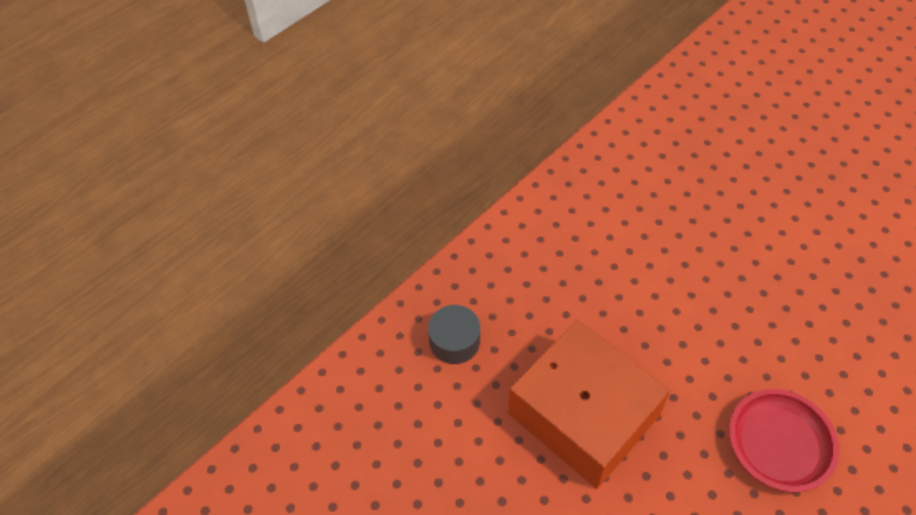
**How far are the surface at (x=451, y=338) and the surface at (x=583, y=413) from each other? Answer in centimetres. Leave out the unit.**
9.1

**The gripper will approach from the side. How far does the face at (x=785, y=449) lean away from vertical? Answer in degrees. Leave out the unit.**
90

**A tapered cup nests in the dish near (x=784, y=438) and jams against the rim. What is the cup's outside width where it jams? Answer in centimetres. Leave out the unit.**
5.3

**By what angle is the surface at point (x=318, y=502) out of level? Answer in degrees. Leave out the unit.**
0

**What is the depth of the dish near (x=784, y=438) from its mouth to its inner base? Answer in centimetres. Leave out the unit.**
0.8

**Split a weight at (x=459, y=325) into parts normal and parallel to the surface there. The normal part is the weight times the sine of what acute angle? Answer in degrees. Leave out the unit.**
90

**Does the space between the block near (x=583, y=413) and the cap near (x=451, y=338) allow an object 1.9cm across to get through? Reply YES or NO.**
YES

